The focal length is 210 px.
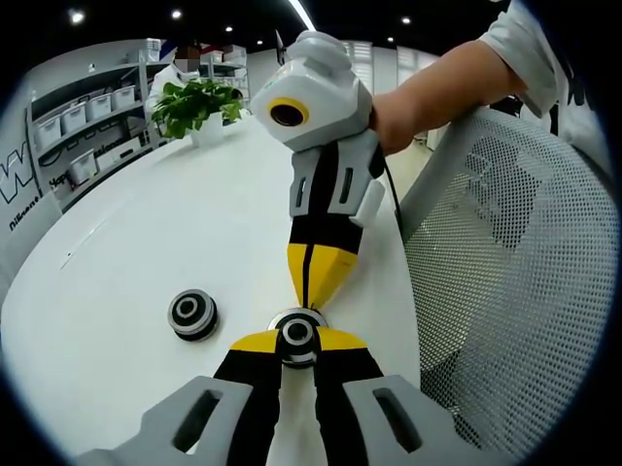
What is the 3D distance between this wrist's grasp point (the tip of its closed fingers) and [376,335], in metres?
0.055

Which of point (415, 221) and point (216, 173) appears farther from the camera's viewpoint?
point (216, 173)

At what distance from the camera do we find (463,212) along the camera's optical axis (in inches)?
6.63

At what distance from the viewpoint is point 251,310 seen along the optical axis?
156 millimetres

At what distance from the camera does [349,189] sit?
132 mm

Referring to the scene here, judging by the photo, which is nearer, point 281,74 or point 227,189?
point 281,74

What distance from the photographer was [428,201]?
22.7 centimetres

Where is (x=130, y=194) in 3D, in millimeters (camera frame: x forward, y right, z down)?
(387, -457, -109)

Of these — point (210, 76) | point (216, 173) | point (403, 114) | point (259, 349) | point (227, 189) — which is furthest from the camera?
point (210, 76)

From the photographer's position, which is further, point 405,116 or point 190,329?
point 405,116

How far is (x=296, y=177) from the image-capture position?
0.165 m

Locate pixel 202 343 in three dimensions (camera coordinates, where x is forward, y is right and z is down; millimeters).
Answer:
(129, -79, 83)

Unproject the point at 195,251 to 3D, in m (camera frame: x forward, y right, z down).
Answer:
(0.211, -0.125, 0.018)

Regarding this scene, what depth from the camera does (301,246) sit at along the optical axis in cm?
14.8

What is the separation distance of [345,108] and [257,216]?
0.187 meters

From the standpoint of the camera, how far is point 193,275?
184 mm

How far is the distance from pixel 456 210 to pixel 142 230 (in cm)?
43.1

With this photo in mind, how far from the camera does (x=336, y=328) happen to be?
0.142m

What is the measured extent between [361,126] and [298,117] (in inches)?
1.69

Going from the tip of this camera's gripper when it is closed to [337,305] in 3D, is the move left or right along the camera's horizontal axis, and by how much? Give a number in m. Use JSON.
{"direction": "right", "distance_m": 0.023}

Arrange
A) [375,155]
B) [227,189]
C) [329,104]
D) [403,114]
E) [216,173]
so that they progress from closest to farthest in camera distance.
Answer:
[329,104]
[375,155]
[403,114]
[227,189]
[216,173]

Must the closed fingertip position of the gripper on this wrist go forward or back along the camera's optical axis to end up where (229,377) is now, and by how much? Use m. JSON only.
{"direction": "back", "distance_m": 0.053}

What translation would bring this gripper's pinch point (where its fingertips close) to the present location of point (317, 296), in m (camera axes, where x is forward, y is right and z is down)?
(0.022, 0.005, -0.017)

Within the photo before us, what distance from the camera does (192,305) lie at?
136 millimetres

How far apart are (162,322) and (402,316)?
0.206 m

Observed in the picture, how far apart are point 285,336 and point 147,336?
0.130 m

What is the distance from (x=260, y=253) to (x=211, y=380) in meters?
0.156
